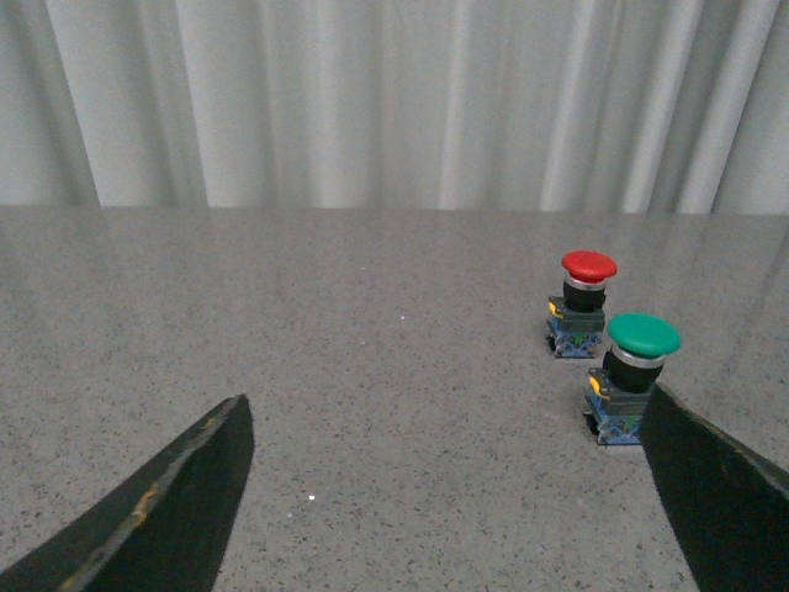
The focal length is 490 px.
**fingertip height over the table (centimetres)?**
approximately 15.1 cm

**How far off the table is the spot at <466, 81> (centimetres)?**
approximately 16.5 cm

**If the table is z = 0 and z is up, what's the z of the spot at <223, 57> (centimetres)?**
approximately 19.1 cm

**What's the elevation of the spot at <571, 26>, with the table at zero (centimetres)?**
approximately 22.5 cm

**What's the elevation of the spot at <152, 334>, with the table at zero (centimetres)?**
approximately 0.0 cm

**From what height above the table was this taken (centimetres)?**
approximately 22.0 cm

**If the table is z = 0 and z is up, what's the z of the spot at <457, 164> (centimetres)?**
approximately 6.4 cm

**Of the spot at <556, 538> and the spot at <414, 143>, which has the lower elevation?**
the spot at <556, 538>

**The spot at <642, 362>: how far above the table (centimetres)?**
approximately 6.2 cm

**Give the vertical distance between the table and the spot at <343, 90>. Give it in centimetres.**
approximately 15.3 cm

